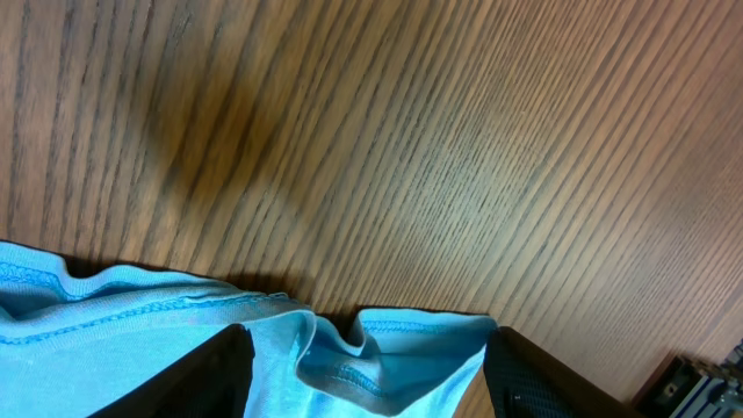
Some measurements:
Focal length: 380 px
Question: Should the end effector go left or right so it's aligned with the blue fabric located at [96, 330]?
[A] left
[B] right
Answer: A

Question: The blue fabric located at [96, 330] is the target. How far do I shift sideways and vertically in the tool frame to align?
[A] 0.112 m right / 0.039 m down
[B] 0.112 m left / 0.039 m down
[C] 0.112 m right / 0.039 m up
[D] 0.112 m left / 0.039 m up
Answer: B

